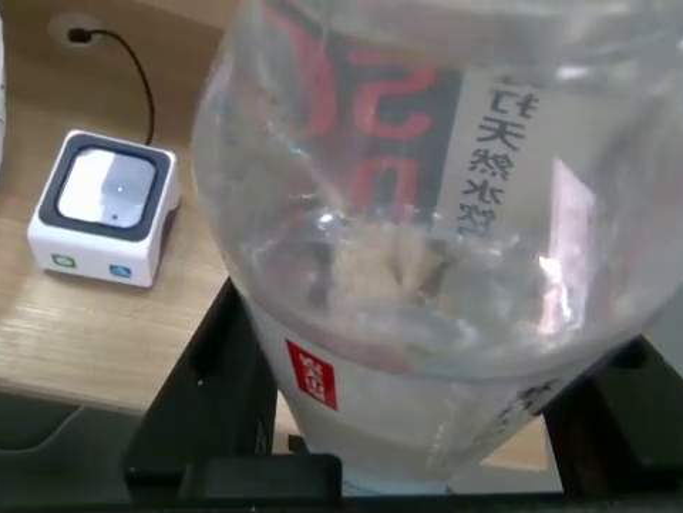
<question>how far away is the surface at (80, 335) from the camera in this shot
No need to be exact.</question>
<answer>~41 centimeters</answer>
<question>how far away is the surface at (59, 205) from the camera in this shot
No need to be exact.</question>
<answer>~38 centimeters</answer>
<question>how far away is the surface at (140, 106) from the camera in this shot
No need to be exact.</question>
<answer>~53 centimeters</answer>
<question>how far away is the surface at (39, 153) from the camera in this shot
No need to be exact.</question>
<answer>~47 centimeters</answer>
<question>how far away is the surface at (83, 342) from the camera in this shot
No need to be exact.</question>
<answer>~41 centimeters</answer>
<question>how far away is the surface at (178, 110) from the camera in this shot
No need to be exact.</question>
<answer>~54 centimeters</answer>
